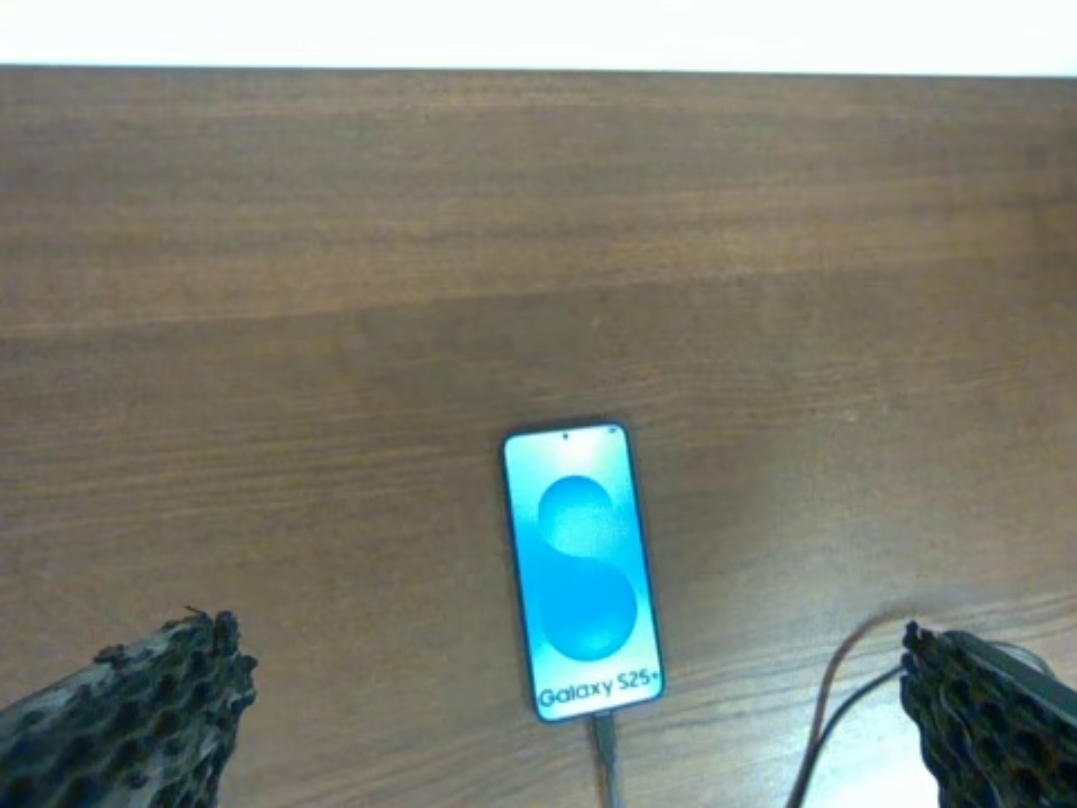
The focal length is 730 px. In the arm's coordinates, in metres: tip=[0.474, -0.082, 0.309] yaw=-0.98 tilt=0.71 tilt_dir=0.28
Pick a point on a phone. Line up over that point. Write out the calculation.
Phone: pixel (577, 539)
Spot straight below the gripper: (435, 587)
Gap right in the image ≈ 0.077 m
Gap up in the image ≈ 0.027 m
Image right, in the arm's axes = (cos(yaw), sin(yaw)) = (cos(-0.98), sin(-0.98)) = (0.557, -0.830)
Image up, in the arm's axes = (-sin(yaw), cos(yaw)) = (0.830, 0.557)
Move = gap right × image right + gap up × image up = 0.077 × (0.557, -0.830) + 0.027 × (0.830, 0.557) = (0.065, -0.049) m
Target = tip + move = (0.474, -0.082) + (0.065, -0.049) = (0.539, -0.131) m
Length of the move = √(0.065² + (-0.049)²) = 0.081 m
Lined up to begin with (within 0.02 m)? 0.081 ≥ 0.02, so no
